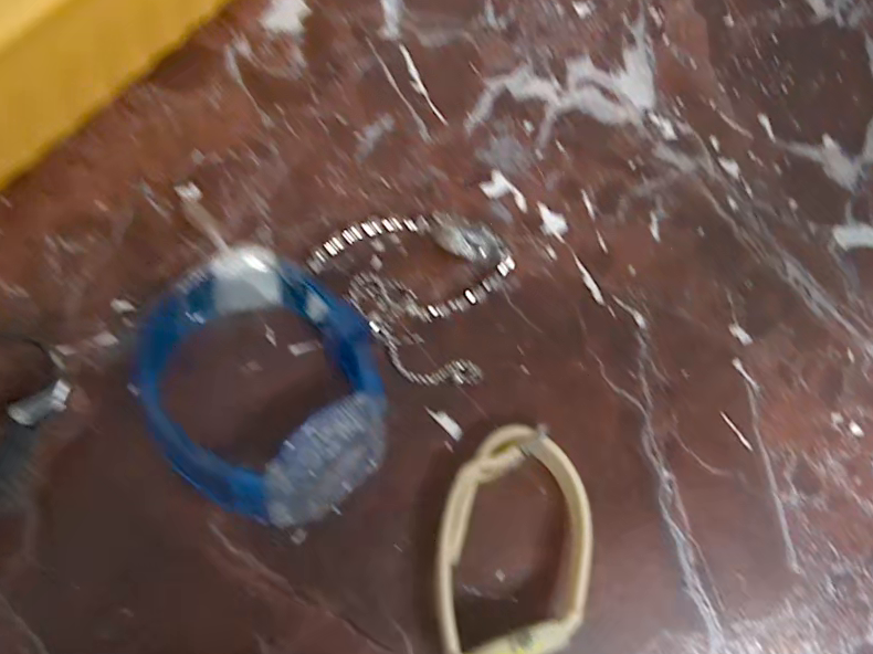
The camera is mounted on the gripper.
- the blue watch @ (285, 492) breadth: 8.0 centimetres
